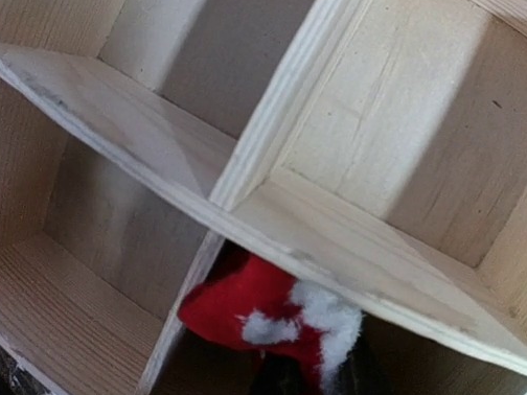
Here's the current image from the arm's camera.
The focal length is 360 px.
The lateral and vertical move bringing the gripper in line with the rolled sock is 1.2 cm to the left and 3.4 cm up.
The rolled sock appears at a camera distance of 5.8 cm.
